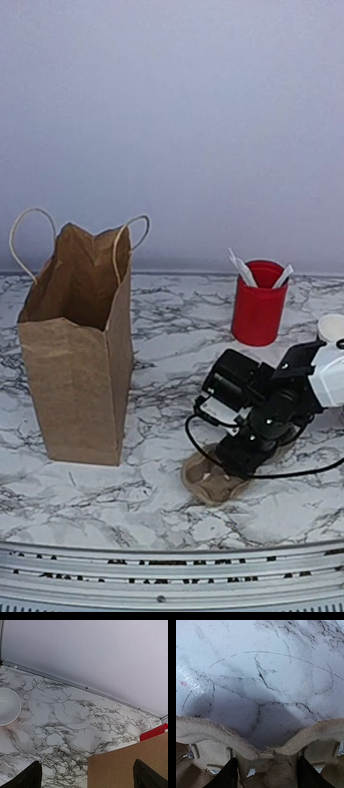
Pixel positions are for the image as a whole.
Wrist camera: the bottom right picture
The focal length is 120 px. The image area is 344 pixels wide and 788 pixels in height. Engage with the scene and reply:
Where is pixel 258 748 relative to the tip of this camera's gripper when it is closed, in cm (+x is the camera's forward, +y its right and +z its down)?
(1.1, -0.8, -1.0)

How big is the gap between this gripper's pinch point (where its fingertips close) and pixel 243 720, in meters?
0.042

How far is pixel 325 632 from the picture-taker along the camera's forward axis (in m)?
0.079

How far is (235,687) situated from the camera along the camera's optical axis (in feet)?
0.300

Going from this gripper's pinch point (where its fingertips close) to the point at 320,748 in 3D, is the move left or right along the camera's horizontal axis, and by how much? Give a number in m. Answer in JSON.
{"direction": "right", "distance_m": 0.047}

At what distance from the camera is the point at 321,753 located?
9.4cm

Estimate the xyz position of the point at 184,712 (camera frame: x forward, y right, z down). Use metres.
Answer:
(0.097, -0.070, 0.008)

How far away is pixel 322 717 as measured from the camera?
0.321 feet

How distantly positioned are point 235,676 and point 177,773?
101 mm

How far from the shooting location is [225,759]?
0.317 feet

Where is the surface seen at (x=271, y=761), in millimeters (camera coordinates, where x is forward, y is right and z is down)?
(80, 8, 42)

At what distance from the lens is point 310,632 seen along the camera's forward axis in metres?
0.080

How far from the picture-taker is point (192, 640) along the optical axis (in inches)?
3.21

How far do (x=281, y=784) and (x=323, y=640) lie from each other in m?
0.118

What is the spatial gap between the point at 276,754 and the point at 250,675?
0.201 ft

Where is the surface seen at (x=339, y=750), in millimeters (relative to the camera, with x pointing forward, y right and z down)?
(94, 77, 46)

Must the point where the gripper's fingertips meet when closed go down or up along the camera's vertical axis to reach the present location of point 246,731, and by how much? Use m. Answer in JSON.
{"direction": "up", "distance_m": 0.028}

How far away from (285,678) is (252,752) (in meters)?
0.058

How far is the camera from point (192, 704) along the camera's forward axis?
0.095 meters

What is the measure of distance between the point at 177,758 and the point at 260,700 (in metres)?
0.093

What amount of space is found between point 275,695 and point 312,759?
0.226ft

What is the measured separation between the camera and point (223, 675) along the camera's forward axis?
0.089 meters
